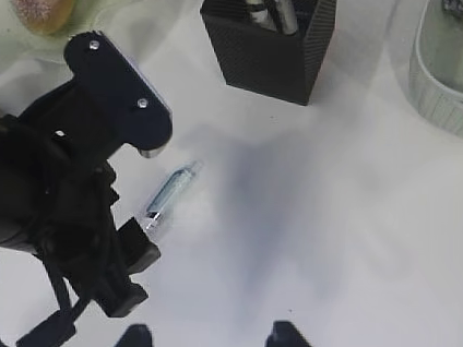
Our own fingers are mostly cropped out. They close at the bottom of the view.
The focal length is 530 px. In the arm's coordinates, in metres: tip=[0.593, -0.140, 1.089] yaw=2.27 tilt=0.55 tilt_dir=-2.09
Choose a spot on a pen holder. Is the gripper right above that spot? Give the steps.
Pen holder: pixel (269, 51)
Going straight down, the gripper lands at: (279, 289)
Error right in the image ≈ -0.001 m
Error up in the image ≈ 0.162 m
Image right, in the arm's axes = (cos(yaw), sin(yaw)) = (cos(2.27), sin(2.27)) = (-0.644, 0.765)
Image up, in the arm's axes = (-sin(yaw), cos(yaw)) = (-0.765, -0.644)
Move = error right × image right + error up × image up = -0.001 × (-0.644, 0.765) + 0.162 × (-0.765, -0.644) = (-0.123, -0.105) m
Goal = tip + move = (0.593, -0.140) + (-0.123, -0.105) = (0.470, -0.245) m
Length of the move = √((-0.123)² + (-0.105)²) = 0.162 m
Lined up (within 0.02 m)? 0.162 ≥ 0.02, so no
